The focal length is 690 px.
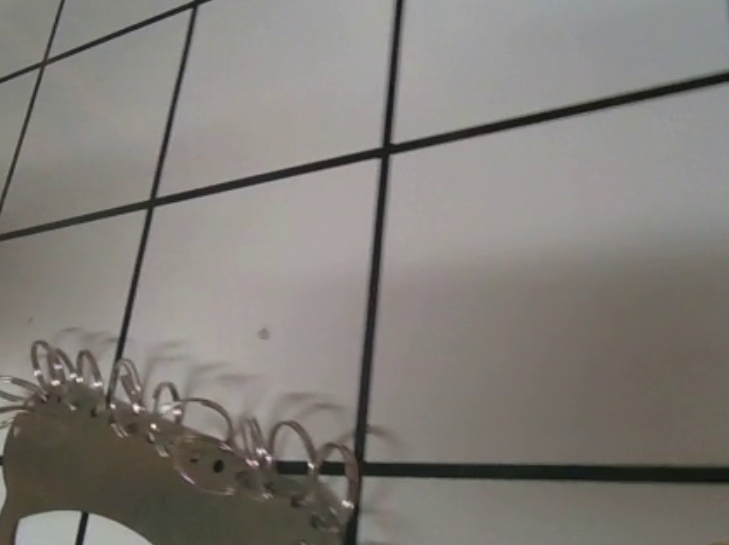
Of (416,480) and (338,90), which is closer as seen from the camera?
(416,480)

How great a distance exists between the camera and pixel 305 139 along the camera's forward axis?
0.240 metres

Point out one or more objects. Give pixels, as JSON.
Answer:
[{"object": "keyring", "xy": [139, 464]}]

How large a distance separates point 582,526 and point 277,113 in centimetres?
17.3

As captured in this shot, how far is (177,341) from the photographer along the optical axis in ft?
0.752

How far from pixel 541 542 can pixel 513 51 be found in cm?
14.3

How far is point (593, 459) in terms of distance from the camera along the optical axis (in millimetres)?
154

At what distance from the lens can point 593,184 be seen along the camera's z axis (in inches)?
7.22

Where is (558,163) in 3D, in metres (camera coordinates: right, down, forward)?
(0.053, -0.029, 0.191)

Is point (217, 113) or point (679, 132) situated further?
point (217, 113)

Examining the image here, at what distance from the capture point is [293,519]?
0.181 meters

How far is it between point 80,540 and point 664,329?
0.610 feet

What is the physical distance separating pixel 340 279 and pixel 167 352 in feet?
0.223

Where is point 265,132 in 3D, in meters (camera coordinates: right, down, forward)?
(-0.036, -0.050, 0.251)

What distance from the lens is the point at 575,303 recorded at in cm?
17.2

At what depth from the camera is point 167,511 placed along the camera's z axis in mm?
201

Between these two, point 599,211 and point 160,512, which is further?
point 160,512

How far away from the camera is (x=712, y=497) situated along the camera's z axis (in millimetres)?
141
